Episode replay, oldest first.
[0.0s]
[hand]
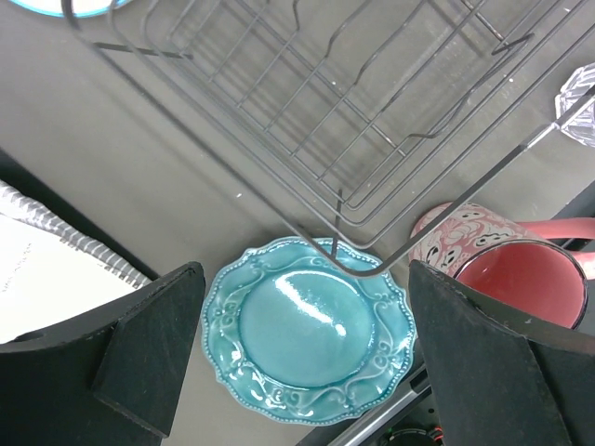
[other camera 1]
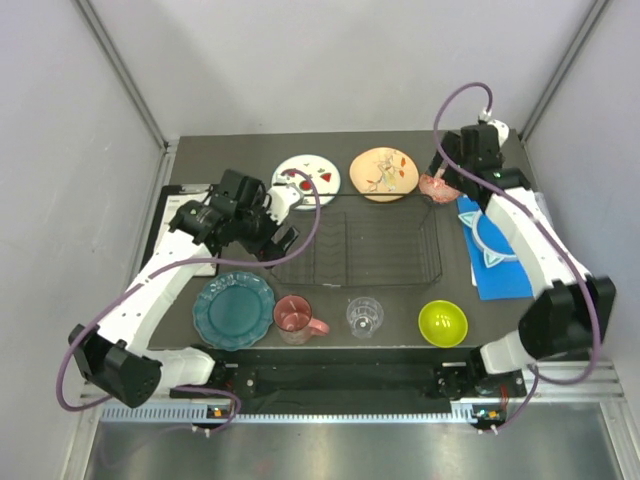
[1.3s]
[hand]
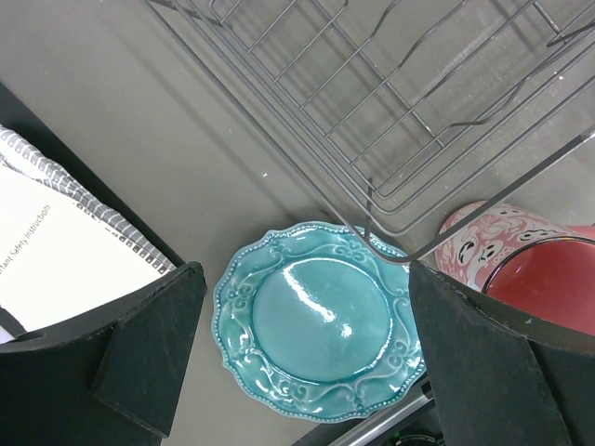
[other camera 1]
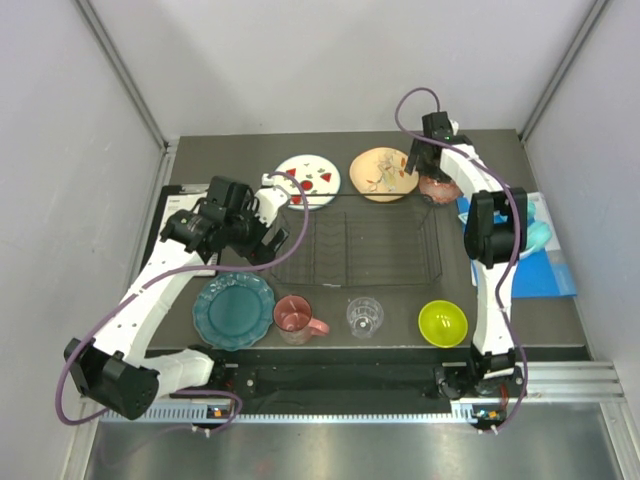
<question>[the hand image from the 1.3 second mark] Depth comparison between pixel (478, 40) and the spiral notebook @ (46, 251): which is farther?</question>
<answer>the spiral notebook @ (46, 251)</answer>
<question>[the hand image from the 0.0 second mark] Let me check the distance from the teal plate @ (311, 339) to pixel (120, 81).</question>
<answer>approximately 30.1 centimeters</answer>
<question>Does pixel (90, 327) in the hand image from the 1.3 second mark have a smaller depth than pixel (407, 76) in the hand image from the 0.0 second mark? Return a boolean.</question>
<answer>true</answer>
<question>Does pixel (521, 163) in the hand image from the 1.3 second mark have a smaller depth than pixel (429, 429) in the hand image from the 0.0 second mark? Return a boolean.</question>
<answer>true</answer>
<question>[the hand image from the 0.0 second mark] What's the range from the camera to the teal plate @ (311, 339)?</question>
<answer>approximately 36.4 centimeters</answer>
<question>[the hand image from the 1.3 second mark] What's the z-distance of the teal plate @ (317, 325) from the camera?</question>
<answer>approximately 35.0 centimeters</answer>
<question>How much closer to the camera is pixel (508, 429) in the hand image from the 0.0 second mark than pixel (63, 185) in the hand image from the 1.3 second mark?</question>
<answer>24.8 centimeters</answer>
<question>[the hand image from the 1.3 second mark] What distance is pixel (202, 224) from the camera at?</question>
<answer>approximately 34.6 centimeters</answer>
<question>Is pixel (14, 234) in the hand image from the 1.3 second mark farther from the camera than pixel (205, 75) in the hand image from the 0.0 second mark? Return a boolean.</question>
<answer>true</answer>
